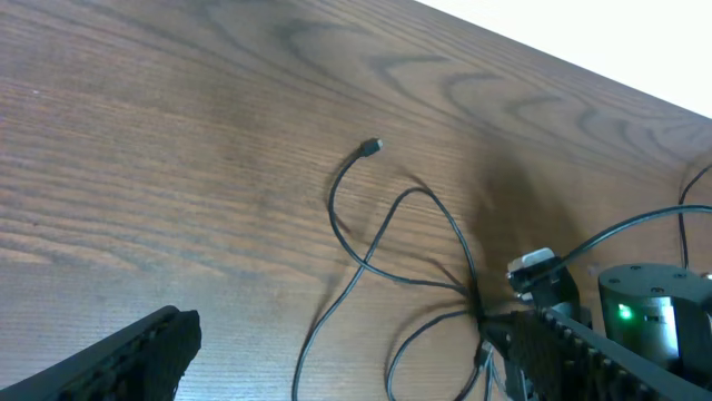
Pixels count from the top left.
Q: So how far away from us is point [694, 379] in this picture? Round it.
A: 22 cm
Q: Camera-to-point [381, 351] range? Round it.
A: 38 cm
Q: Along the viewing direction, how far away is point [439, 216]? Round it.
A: 42 cm
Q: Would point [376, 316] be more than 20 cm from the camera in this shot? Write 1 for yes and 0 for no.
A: 1
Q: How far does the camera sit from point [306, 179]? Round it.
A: 37 cm
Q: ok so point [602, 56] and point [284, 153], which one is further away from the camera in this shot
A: point [602, 56]
